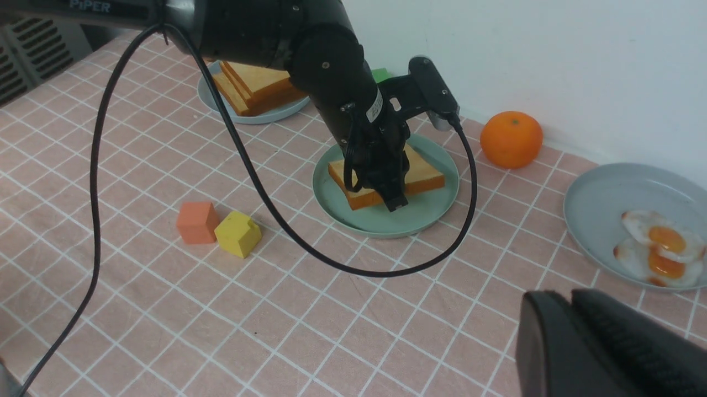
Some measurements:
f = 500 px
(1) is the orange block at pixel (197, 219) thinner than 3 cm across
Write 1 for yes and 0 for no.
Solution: 0
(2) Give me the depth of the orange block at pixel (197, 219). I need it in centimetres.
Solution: 58.2 cm
